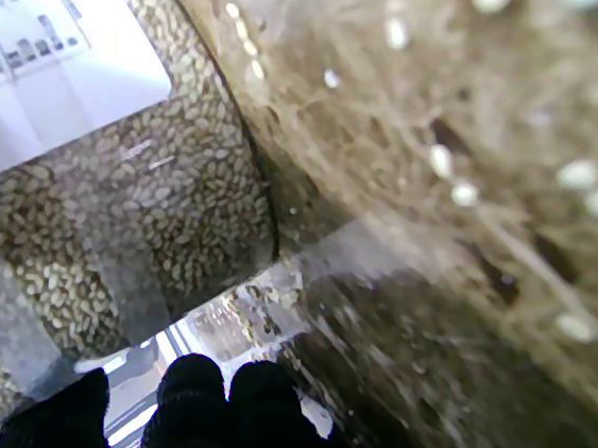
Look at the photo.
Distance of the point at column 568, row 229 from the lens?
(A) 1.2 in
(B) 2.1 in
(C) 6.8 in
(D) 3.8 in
(B) 2.1 in
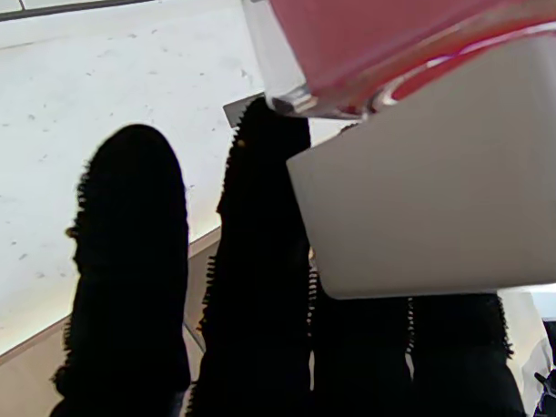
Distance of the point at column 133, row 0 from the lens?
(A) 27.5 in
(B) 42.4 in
(A) 27.5 in
